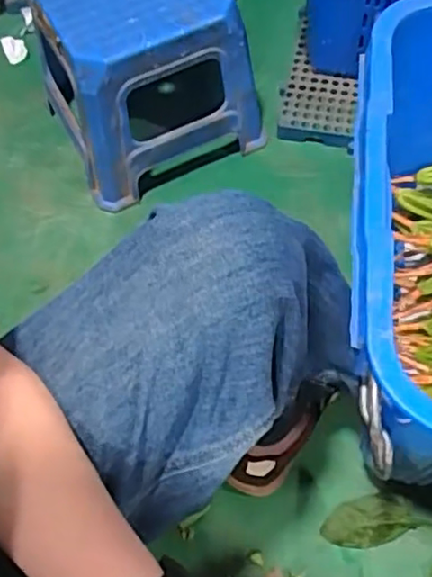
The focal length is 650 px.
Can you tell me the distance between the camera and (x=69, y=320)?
15.37 inches

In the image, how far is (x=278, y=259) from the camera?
0.370m

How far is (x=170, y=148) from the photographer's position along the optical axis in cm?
89.9

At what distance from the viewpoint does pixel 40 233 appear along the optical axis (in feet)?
3.154

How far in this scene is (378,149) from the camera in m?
0.529

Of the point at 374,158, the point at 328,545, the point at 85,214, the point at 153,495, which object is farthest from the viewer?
the point at 85,214

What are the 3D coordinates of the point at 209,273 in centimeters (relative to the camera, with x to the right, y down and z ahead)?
(-0.4, -0.9, 35.4)

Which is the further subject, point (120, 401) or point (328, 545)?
point (328, 545)

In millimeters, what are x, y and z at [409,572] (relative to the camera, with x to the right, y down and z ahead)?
(212, 310, 732)

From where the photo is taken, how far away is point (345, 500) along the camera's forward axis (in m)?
0.769

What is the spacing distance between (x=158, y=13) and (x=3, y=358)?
1.873 ft

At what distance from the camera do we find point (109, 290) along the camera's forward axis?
0.376m

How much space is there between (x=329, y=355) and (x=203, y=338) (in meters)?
0.237

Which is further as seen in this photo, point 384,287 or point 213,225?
point 384,287

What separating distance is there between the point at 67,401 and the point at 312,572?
470mm

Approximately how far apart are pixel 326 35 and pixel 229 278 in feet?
2.403

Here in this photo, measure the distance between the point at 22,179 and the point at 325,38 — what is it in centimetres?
51.8

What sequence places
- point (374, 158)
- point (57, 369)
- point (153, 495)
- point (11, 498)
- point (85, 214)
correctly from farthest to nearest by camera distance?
point (85, 214) → point (374, 158) → point (153, 495) → point (57, 369) → point (11, 498)

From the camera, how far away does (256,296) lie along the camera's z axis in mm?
361

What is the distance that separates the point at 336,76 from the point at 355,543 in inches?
26.59

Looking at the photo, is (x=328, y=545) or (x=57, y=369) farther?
(x=328, y=545)

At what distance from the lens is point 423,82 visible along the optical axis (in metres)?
0.679

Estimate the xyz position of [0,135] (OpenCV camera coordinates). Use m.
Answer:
(-0.359, -0.255, 1.062)
